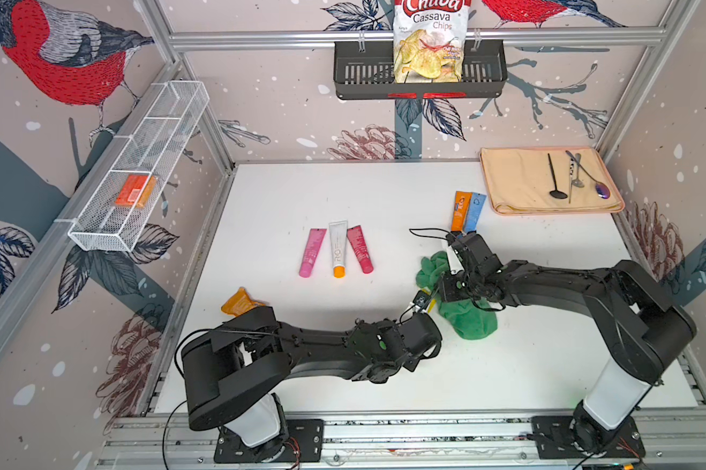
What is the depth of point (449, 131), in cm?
123.0
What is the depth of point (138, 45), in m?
0.875
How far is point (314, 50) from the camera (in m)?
1.014
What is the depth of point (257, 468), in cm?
72.3
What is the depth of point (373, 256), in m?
1.001
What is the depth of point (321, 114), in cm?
114.8
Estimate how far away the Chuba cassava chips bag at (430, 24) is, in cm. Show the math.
Endpoints: (392, 24), (468, 24)
Actual size: about 17.0 cm
Size in the image = 468 - 392 = 76 px
Focal length: about 390 px
Depth = focal length * actual size / size in the image = 390 * 17.0 / 76 = 87.2 cm
